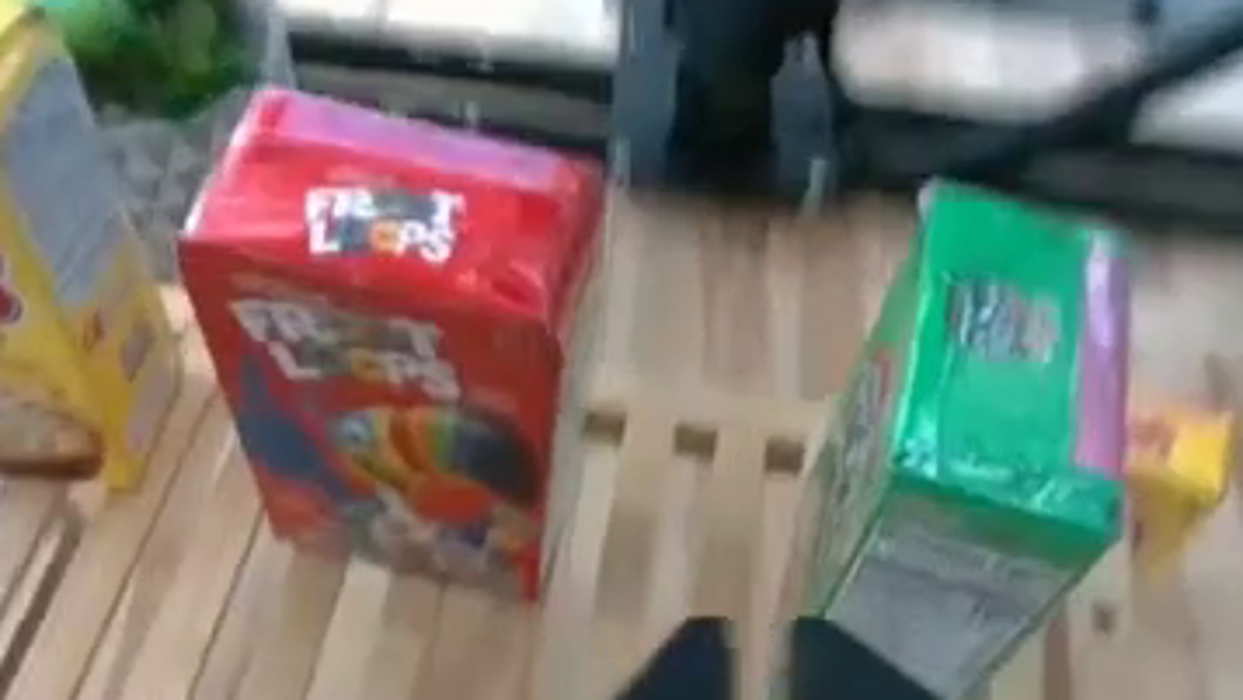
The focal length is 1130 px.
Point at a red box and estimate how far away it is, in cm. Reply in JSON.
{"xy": [391, 235], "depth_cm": 20.6}
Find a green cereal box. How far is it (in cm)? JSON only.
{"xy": [973, 450], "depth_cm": 19.4}
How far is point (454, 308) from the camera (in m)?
0.203
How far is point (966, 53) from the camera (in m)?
0.720
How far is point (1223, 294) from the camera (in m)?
0.637
